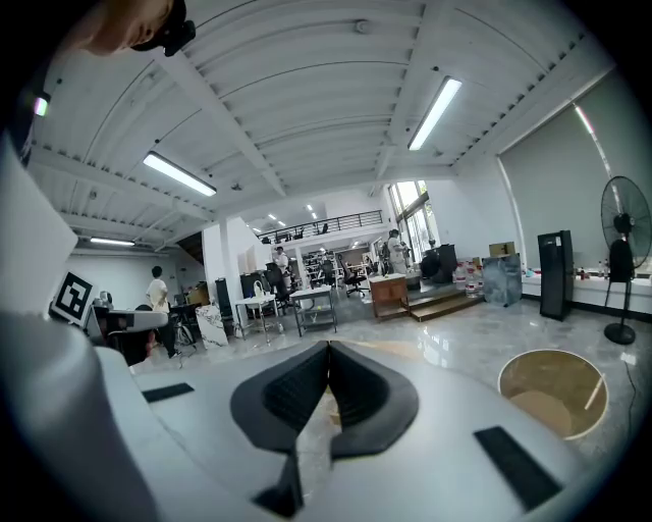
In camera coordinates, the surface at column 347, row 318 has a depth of 2.952m.
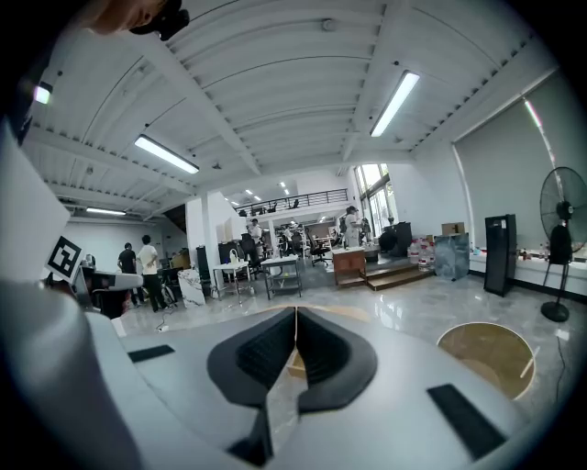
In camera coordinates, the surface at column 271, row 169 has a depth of 2.960m.
